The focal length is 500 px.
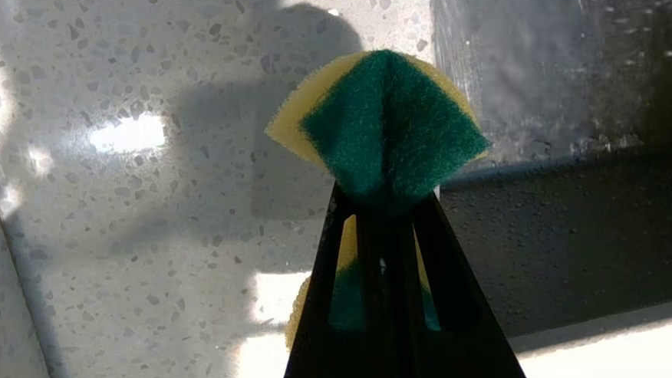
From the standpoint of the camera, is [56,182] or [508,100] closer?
[56,182]

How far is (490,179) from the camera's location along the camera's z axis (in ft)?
1.436

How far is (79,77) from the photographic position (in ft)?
0.515

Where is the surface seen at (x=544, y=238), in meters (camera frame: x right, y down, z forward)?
(0.140, 0.034, 0.338)

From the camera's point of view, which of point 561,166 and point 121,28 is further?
point 561,166

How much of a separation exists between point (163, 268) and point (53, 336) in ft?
0.154

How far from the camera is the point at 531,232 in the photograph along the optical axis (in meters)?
0.348

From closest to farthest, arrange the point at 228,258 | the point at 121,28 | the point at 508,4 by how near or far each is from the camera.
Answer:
the point at 121,28
the point at 228,258
the point at 508,4

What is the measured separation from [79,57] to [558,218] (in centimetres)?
32.7

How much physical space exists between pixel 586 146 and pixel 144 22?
415 mm

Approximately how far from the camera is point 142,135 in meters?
0.166

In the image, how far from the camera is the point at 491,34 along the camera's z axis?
0.408 metres

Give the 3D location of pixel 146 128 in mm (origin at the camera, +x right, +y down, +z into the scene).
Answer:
(-64, -20, 165)

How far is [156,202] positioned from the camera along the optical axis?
0.568ft

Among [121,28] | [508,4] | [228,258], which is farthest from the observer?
[508,4]

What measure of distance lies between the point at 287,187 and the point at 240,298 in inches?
1.86

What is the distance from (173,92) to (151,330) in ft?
0.294

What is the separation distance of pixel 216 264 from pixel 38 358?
7.0 centimetres

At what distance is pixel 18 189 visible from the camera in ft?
0.532

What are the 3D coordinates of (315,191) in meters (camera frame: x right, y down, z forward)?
(-0.008, 0.001, 0.184)

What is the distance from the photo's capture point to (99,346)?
0.602 ft

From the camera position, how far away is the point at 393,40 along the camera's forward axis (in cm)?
17.5

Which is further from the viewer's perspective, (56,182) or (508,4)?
(508,4)
